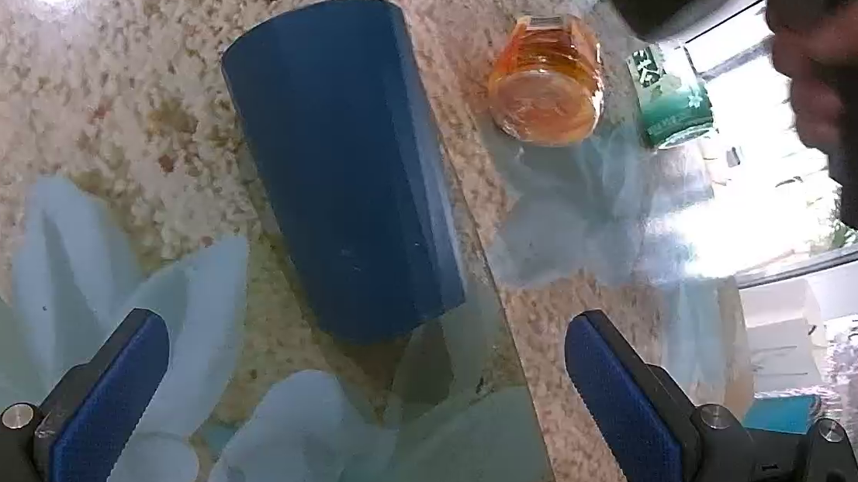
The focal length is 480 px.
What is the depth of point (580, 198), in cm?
29.2
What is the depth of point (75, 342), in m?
0.149
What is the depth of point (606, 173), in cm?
31.3
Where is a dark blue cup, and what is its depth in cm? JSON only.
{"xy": [326, 91], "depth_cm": 15.2}
